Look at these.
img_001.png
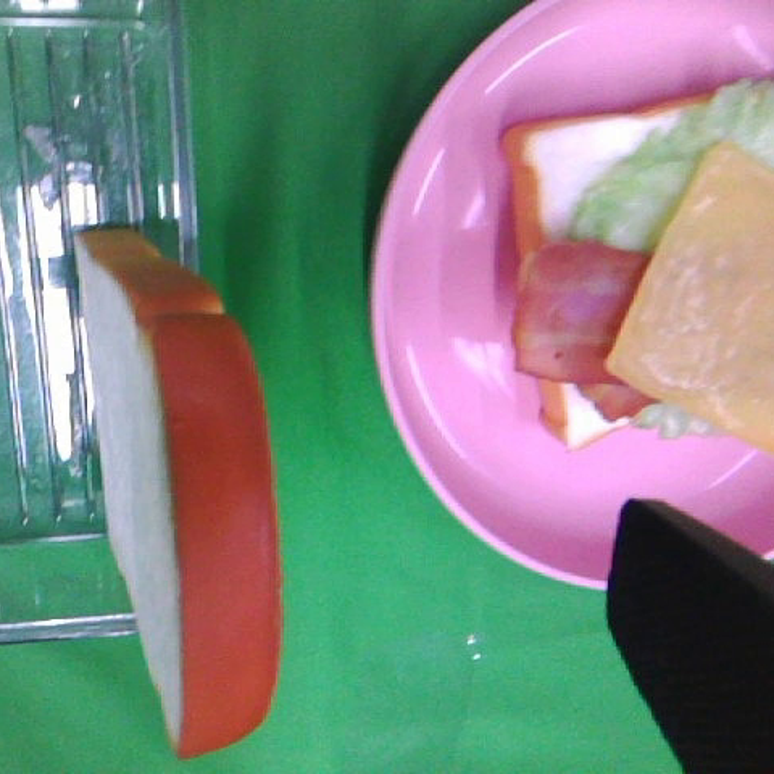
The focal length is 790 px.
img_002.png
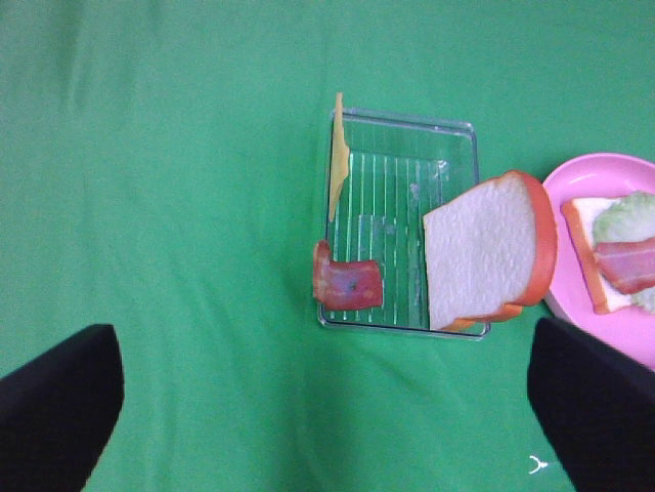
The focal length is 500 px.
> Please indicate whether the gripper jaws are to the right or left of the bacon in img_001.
Left.
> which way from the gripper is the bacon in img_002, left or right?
Right.
